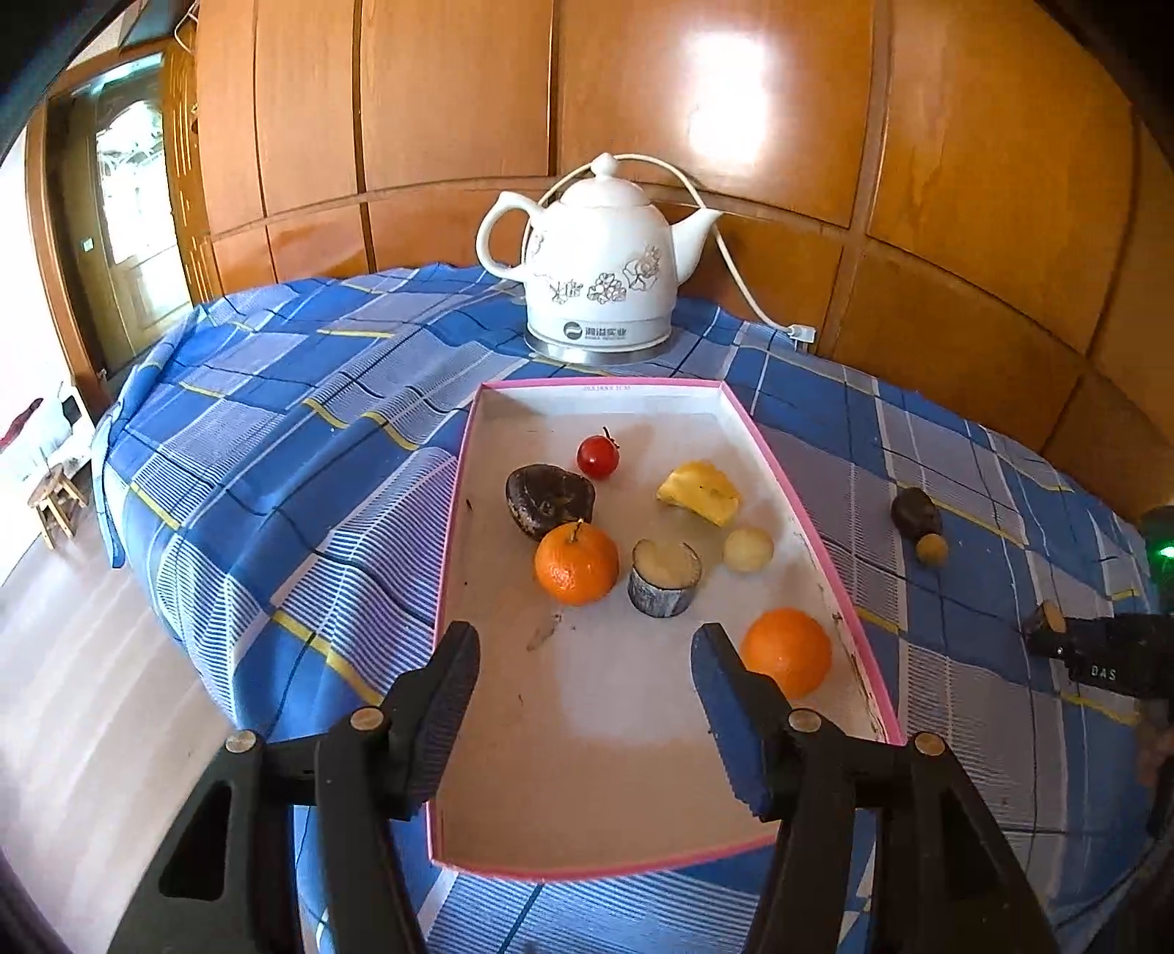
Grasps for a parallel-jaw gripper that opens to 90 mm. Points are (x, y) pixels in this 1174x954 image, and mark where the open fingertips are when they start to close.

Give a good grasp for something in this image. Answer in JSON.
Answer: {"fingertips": [[648, 534], [682, 653]]}

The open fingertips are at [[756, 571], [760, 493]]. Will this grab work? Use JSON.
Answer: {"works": false, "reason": "finger_hits_object"}

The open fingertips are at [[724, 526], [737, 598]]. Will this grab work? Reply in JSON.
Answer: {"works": false, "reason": "blocked"}

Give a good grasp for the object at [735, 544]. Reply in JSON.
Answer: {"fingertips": [[704, 556], [782, 574]]}

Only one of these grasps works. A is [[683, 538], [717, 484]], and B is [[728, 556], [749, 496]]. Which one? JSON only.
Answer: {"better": "A", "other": "slips"}

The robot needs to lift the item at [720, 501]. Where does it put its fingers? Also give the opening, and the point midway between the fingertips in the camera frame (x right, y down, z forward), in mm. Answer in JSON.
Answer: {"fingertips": [[653, 484], [754, 518]], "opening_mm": 64, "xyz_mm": [71, -6, 261]}

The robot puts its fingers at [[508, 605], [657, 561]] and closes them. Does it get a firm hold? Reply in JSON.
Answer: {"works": false, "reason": "blocked"}

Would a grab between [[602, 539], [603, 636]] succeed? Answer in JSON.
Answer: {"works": true}

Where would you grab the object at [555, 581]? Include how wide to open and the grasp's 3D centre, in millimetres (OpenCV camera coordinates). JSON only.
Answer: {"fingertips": [[513, 545], [622, 641]], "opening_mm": 76, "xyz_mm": [-10, 37, 211]}

